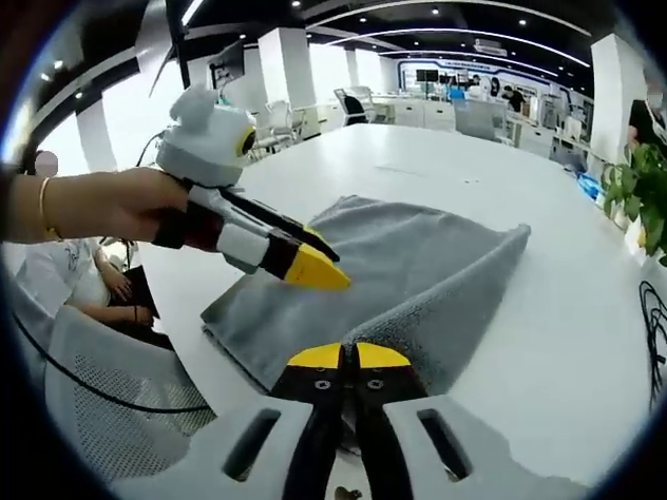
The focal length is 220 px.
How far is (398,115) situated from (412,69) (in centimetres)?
437.1

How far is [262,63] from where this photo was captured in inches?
131.04

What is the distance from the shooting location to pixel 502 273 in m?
0.213

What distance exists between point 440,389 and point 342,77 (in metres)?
6.281

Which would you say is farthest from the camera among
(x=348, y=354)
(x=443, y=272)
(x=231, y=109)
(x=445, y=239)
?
(x=445, y=239)

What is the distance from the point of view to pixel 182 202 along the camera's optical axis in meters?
0.133

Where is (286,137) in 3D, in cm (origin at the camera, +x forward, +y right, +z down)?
(296.0, -71.3, -166.3)

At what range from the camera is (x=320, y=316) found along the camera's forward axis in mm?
230

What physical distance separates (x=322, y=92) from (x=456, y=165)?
5.138m

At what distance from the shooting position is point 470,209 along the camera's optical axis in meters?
0.347

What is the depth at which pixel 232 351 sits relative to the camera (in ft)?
0.677

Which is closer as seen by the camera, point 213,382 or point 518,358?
point 518,358

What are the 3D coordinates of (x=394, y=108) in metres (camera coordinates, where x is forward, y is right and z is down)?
(2.494, 0.806, -1.925)

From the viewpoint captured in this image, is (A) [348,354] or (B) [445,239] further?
(B) [445,239]

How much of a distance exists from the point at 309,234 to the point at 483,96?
3579 millimetres

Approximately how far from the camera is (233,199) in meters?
0.184

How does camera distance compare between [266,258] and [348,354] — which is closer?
[348,354]

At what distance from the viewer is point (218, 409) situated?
6.15 inches

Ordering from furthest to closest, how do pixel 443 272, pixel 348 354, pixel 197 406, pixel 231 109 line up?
pixel 443 272 → pixel 197 406 → pixel 231 109 → pixel 348 354

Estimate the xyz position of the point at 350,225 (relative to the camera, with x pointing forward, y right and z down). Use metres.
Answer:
(0.350, 0.027, -0.039)

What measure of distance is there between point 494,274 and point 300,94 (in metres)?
5.059

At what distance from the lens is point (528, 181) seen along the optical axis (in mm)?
414

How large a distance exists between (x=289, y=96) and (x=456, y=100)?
339.9 cm
